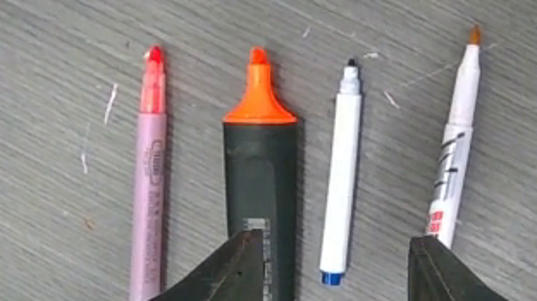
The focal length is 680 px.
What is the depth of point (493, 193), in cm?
25.2
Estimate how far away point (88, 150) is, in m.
0.269
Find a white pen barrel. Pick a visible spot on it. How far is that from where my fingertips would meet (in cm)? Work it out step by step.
Where the fingertips would meet: at (333, 248), depth ~ 14.9 cm
White pen barrel: at (346, 112), depth ~ 24.8 cm
Forward = object depth - fingertip depth = 24.8 - 14.9 = 9.9 cm
Right of the fingertips ~ 0.3 cm
Down from the fingertips ~ -3.8 cm
Straight-line distance = sqrt(forward**2 + right**2 + down**2) = sqrt(9.9**2 + 0.3**2 + (-3.8)**2) = 10.6 cm
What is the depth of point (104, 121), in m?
0.267
